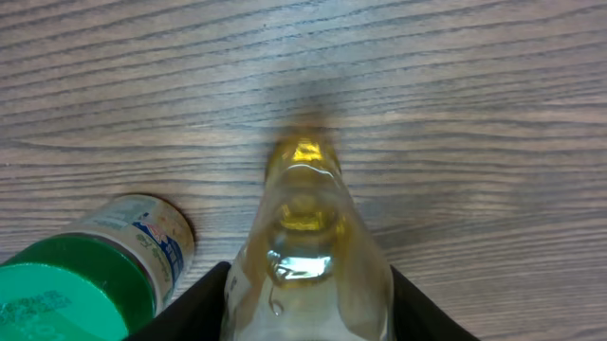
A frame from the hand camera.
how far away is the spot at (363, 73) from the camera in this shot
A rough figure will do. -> Approx. 7 in
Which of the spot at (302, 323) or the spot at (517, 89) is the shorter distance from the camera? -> The spot at (302, 323)
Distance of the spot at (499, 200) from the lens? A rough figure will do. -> Approx. 8 in
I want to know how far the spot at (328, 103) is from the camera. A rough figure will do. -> Approx. 7 in
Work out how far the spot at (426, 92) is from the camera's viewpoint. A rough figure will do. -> Approx. 7 in
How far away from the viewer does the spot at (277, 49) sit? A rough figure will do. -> Approx. 7 in
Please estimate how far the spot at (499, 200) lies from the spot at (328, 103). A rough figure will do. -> Approx. 5 in
